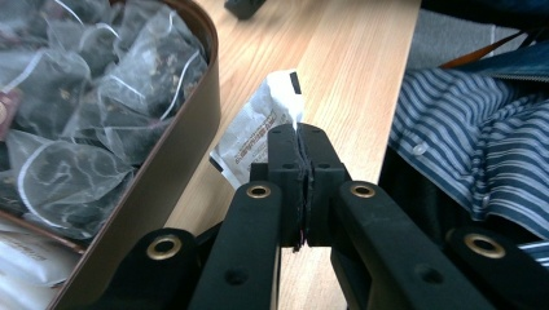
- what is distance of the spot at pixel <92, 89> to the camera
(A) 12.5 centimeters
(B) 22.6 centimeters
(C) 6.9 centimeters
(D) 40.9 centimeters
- A
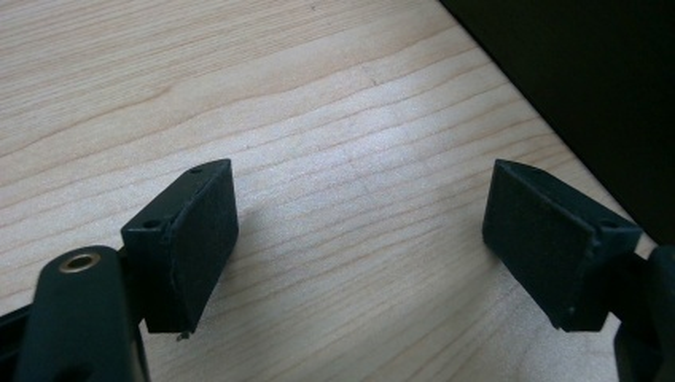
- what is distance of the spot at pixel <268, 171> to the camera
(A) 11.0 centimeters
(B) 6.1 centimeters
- A
